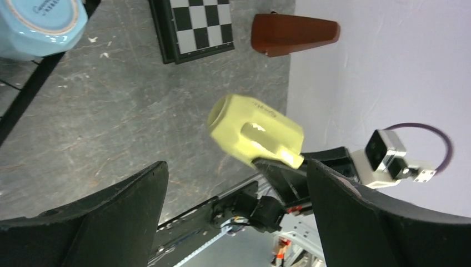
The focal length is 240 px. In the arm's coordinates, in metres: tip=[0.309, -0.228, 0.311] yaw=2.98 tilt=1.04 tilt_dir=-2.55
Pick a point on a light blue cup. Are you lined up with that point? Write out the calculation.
Light blue cup: pixel (41, 23)
Going straight down, the gripper lands at: (69, 115)
Error right in the image ≈ -0.046 m
Error up in the image ≈ 0.094 m
Image right, in the arm's axes = (cos(yaw), sin(yaw)) = (cos(2.98), sin(2.98)) = (-0.987, 0.161)
Image up, in the arm's axes = (-sin(yaw), cos(yaw)) = (-0.161, -0.987)
Move = error right × image right + error up × image up = -0.046 × (-0.987, 0.161) + 0.094 × (-0.161, -0.987) = (0.030, -0.100) m
Target = tip + move = (0.309, -0.228) + (0.030, -0.100) = (0.339, -0.328) m
Length of the move = √(0.030² + (-0.100)²) = 0.104 m
Lined up (within 0.02 m)? 0.104 ≥ 0.02, so no
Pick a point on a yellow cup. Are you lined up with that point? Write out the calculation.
Yellow cup: pixel (254, 133)
Going straight down, the gripper lands at: (69, 115)
Error right in the image ≈ 0.119 m
Error up in the image ≈ -0.014 m
Image right, in the arm's axes = (cos(yaw), sin(yaw)) = (cos(2.98), sin(2.98)) = (-0.987, 0.161)
Image up, in the arm's axes = (-sin(yaw), cos(yaw)) = (-0.161, -0.987)
Move = error right × image right + error up × image up = 0.119 × (-0.987, 0.161) + (-0.014) × (-0.161, -0.987) = (-0.115, 0.033) m
Target = tip + move = (0.309, -0.228) + (-0.115, 0.033) = (0.194, -0.195) m
Length of the move = √((-0.115)² + 0.033²) = 0.120 m
Lined up (within 0.02 m)? 0.120 ≥ 0.02, so no
